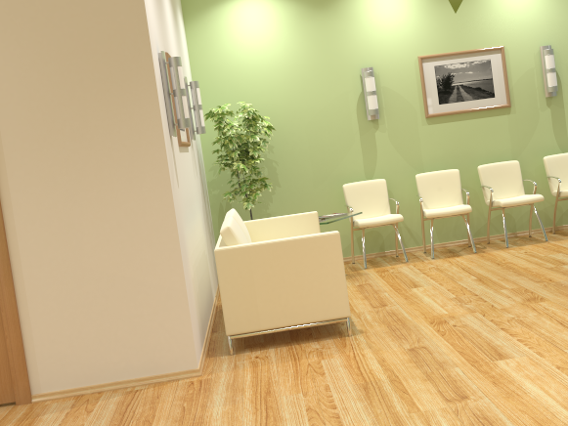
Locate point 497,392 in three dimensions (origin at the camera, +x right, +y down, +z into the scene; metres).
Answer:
(1.08, 0.91, 4.36)

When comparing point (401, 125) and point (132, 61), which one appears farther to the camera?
point (401, 125)

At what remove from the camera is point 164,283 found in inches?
219

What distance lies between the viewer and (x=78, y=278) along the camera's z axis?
5544 millimetres

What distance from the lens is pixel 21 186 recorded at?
5.49 meters

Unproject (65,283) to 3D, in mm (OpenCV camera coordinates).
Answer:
(-1351, 440, 5540)

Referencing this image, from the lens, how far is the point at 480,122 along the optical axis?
381 inches

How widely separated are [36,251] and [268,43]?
4.73 metres

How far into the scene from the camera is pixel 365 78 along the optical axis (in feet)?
31.1

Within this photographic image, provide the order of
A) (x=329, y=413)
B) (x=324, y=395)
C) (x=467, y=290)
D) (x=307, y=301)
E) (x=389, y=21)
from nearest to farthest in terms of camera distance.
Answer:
(x=329, y=413) → (x=324, y=395) → (x=307, y=301) → (x=467, y=290) → (x=389, y=21)

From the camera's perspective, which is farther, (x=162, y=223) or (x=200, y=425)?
(x=162, y=223)

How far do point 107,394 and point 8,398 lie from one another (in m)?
0.62

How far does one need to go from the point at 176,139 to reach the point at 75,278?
1.38 m

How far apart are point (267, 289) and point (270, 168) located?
3.75 m

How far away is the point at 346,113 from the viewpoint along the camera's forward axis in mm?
9622

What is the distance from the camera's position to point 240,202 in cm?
965

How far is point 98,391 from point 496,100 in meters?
5.93

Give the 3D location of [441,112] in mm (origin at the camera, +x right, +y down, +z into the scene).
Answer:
(1774, -1130, 9648)

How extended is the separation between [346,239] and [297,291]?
376cm

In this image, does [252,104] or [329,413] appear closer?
[329,413]

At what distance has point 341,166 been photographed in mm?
9659

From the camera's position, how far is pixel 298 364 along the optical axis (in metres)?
5.51

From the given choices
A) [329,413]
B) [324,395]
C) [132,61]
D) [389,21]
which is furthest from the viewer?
[389,21]
